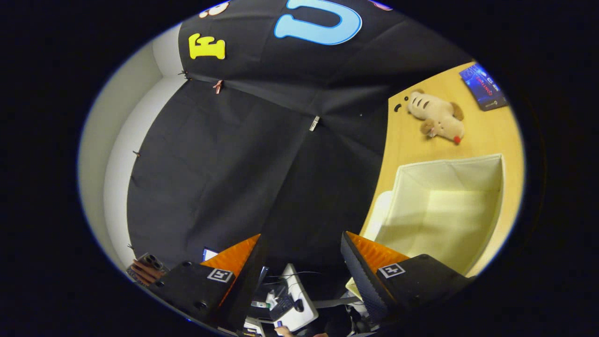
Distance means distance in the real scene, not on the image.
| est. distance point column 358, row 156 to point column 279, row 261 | 86 centimetres. |
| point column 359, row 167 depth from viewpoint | 87 centimetres. |
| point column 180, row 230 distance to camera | 64 centimetres. |
